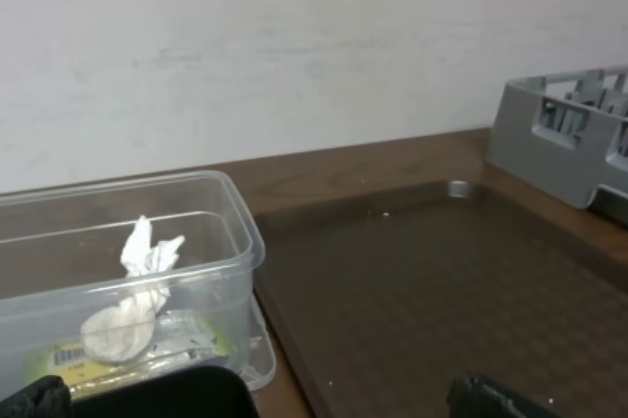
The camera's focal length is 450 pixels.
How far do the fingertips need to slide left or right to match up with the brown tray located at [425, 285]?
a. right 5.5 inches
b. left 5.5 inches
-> a.
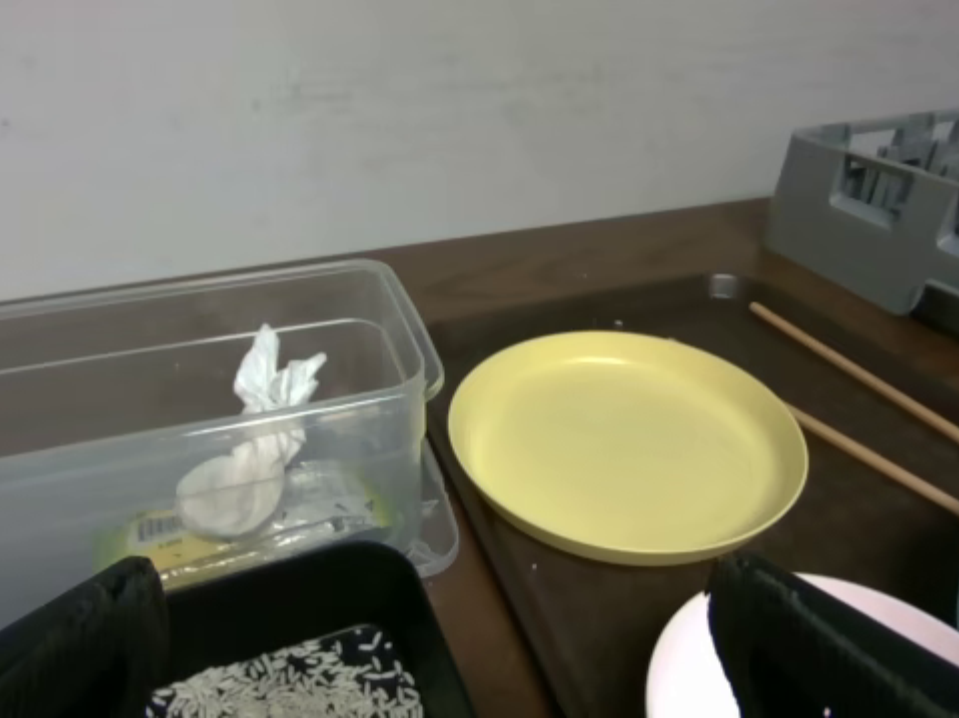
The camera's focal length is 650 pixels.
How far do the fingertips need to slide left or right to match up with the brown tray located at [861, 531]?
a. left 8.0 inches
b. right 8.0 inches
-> b.
